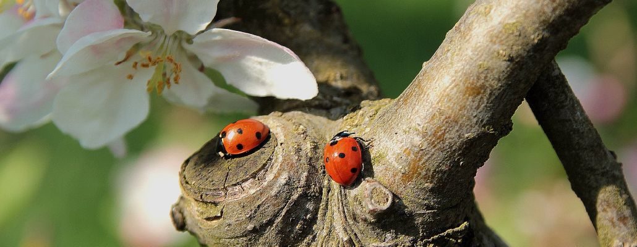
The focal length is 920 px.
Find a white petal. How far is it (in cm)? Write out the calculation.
Position in the image: (255, 64)
Opposite edges: (193, 39), (317, 89)
Apparent span = √((317 - 193)² + (89 - 39)²) = 134 px
True span ≈ 1.8 cm
Distance = focal length × true span / apparent span = 920 × 1.8 / 134 = 12.4 cm
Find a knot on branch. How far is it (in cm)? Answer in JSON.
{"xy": [375, 197], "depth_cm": 11.5}
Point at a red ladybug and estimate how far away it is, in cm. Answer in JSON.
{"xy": [343, 158], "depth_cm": 11.2}
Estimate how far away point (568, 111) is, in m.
0.118
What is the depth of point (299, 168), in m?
0.120
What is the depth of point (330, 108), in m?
0.132
